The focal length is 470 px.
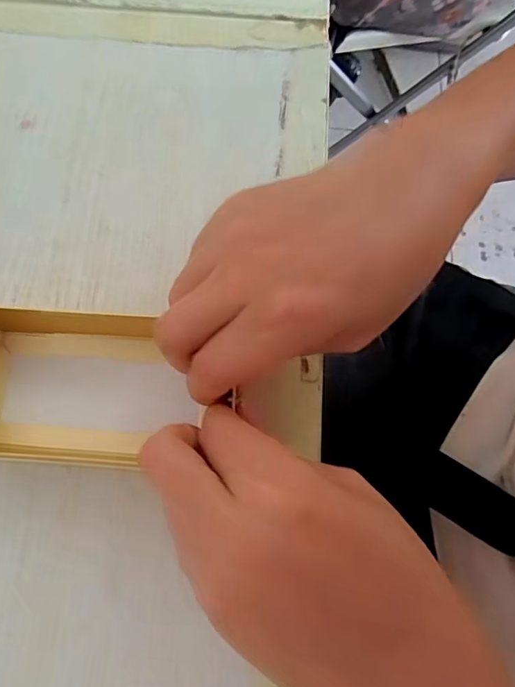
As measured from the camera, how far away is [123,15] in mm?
259

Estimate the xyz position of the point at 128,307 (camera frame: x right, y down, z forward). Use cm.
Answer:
(-6.3, -1.8, 21.2)

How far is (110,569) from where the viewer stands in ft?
0.617

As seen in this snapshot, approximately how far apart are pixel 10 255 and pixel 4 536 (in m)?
0.128

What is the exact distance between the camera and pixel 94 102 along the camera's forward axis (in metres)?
0.242

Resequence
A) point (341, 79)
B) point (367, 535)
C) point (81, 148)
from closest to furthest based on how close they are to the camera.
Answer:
point (367, 535), point (81, 148), point (341, 79)

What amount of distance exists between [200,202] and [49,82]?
115 mm

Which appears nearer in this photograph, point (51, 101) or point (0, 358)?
point (0, 358)

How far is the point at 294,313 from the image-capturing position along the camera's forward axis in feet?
0.488

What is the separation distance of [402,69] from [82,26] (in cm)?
109.3

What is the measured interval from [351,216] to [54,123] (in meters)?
0.177

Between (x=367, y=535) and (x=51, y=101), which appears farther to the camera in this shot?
(x=51, y=101)

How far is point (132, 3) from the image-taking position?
0.261 meters

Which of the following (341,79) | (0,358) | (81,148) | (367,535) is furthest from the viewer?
(341,79)

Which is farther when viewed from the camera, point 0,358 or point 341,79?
point 341,79

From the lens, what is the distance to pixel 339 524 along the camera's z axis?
14.1 centimetres

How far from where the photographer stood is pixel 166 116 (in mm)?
246

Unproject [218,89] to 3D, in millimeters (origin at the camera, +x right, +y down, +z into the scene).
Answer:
(-25, -143, 255)

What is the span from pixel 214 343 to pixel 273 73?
0.183m

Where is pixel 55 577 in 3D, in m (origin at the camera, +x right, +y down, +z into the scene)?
(-0.084, 0.094, 0.183)

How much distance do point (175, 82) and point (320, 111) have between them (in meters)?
0.082

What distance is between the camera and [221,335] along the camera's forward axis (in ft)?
0.529

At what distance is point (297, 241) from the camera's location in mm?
157
